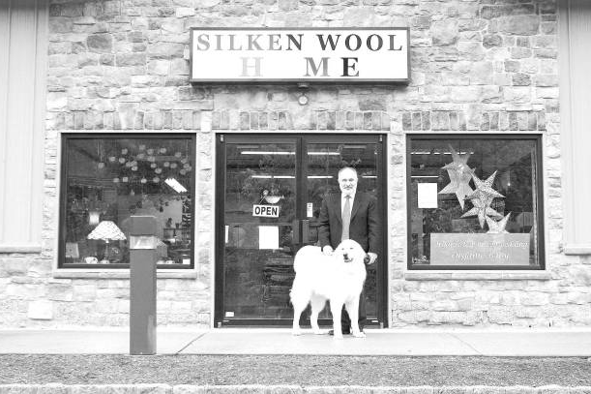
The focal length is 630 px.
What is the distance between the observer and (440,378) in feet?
16.4

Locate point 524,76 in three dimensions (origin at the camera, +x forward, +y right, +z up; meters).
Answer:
(8.16, 2.98, 1.56)

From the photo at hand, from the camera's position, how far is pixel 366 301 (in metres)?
8.02

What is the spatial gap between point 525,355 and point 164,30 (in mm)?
5865

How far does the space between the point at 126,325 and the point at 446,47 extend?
17.9ft

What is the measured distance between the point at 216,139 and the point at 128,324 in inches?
102

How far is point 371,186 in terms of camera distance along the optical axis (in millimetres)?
8134

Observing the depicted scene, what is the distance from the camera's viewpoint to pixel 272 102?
8.18m

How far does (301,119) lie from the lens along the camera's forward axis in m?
8.12

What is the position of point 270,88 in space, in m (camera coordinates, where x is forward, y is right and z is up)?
(8.19, -0.33, 1.41)

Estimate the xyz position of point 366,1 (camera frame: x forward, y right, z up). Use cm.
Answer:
(825, 93, 256)

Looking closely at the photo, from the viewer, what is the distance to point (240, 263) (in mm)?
8110

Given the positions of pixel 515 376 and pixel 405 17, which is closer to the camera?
pixel 515 376

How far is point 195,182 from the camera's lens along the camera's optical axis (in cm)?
810

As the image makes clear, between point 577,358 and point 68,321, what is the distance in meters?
5.93

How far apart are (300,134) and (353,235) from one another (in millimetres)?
1632

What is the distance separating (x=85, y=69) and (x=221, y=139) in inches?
79.8

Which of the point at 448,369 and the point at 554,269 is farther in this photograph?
the point at 554,269

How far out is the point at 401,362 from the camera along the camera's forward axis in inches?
224

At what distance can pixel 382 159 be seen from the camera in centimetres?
813

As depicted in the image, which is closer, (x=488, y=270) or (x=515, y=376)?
(x=515, y=376)
